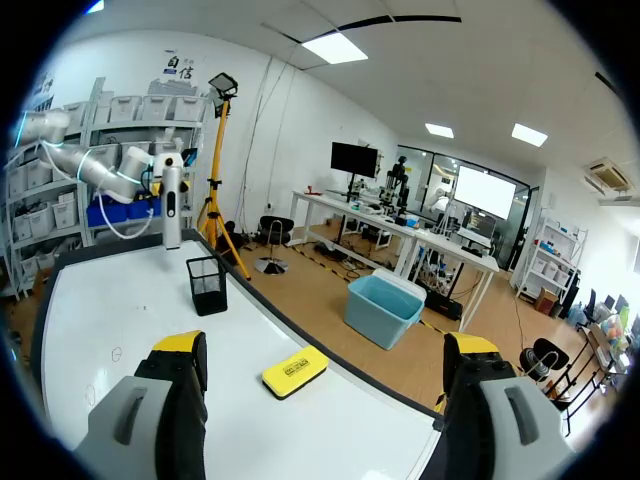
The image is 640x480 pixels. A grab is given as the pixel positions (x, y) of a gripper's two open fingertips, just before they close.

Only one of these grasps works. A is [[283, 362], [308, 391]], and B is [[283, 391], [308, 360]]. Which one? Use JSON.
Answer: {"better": "A", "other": "too_narrow"}

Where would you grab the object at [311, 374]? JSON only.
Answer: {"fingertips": [[271, 364], [304, 398]]}

